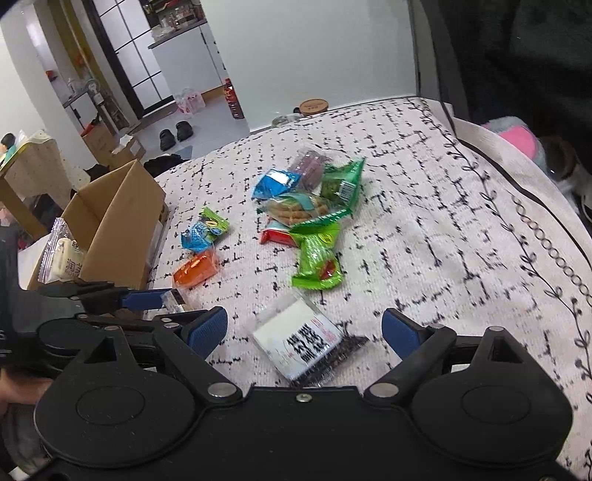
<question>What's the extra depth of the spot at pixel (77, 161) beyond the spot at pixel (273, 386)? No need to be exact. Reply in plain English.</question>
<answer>The camera's distance to the spot at pixel (77, 161) is greater than its distance to the spot at pixel (273, 386) by 107 cm.</answer>
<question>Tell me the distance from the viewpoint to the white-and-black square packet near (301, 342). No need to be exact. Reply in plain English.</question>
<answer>The distance from the camera to the white-and-black square packet near (301, 342) is 17 cm.</answer>
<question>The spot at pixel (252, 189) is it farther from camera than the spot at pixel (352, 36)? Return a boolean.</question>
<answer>False</answer>
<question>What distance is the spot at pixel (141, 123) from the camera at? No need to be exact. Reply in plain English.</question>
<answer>The range from the camera to the spot at pixel (141, 123) is 245 cm.</answer>
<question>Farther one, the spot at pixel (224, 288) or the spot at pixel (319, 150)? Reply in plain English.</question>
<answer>Checking the spot at pixel (224, 288) against the spot at pixel (319, 150), the farther from the camera turns out to be the spot at pixel (319, 150).</answer>
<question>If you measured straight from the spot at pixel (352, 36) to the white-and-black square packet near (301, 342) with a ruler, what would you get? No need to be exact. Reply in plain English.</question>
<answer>The actual distance between the spot at pixel (352, 36) and the white-and-black square packet near (301, 342) is close to 133 cm.</answer>
